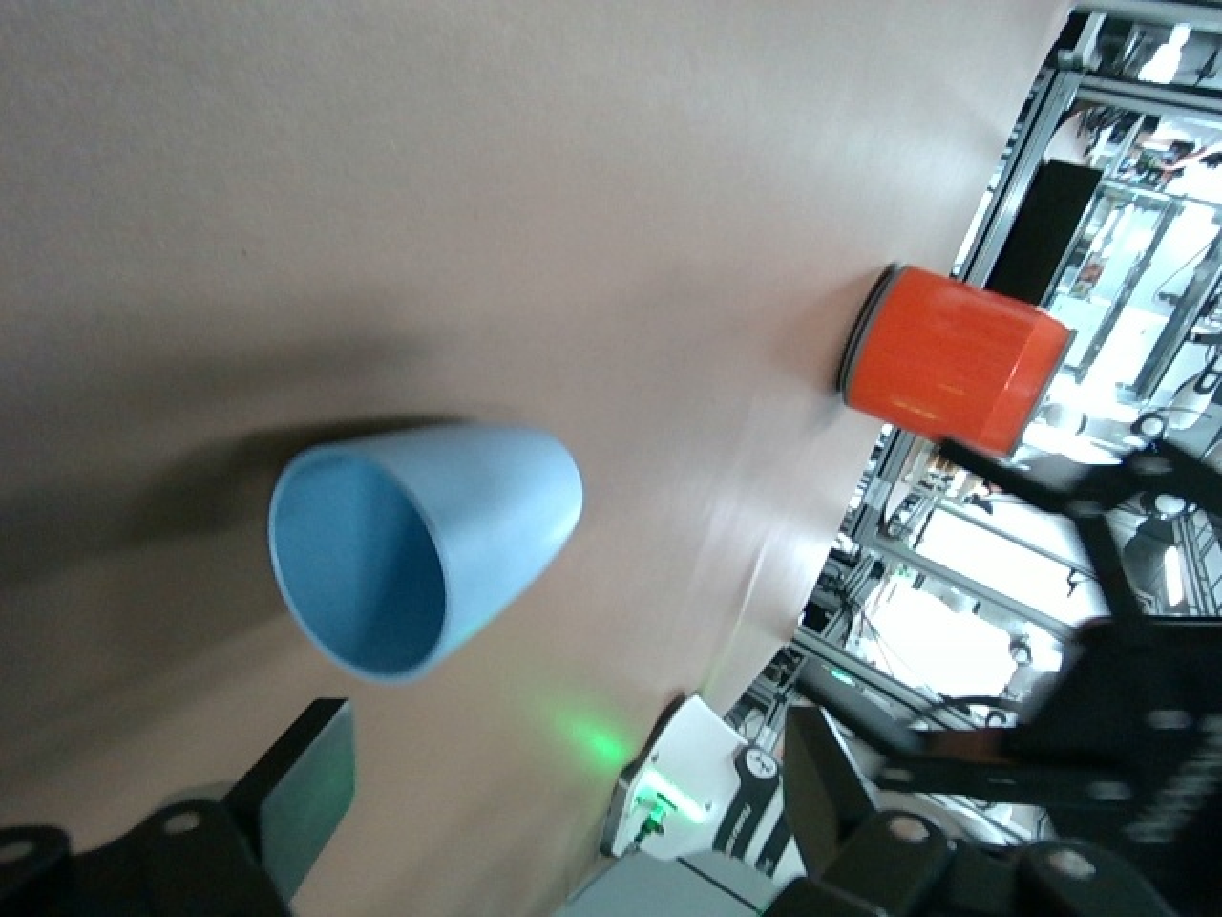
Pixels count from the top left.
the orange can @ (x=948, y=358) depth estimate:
79.4 centimeters
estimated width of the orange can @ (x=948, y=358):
20.3 centimeters
